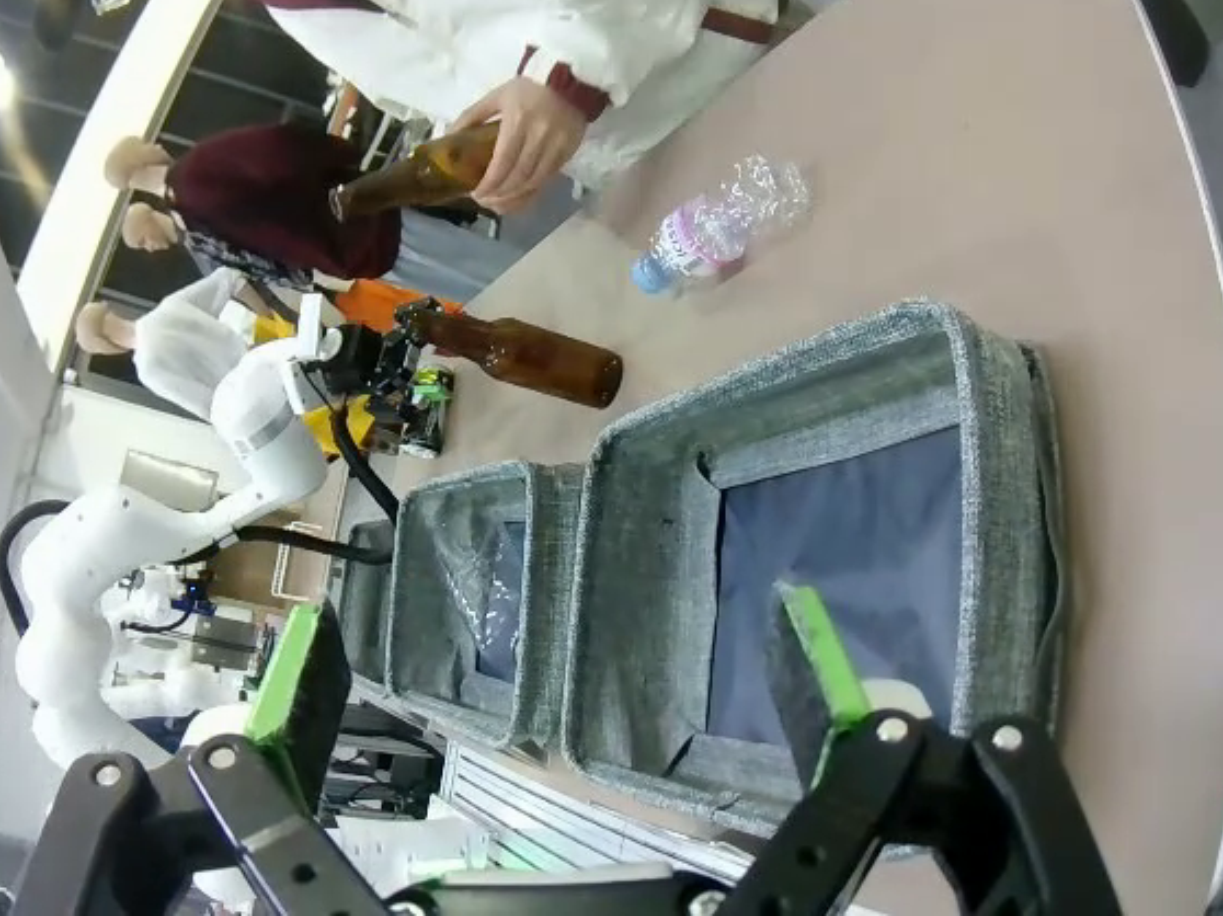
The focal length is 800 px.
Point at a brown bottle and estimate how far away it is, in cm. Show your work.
Position in the image: (524, 356)
Endpoints: (501, 380), (521, 320)
Size in pixels = sqrt((521 - 501)^2 + (380 - 320)^2) = 63 px
True size ≈ 5.4 cm
Depth = focal length * true size / size in pixels = 800 * 5.4 / 63 = 68.6 cm
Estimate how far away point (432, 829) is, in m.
1.026
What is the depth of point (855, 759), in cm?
9.4
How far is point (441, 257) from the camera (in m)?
2.414
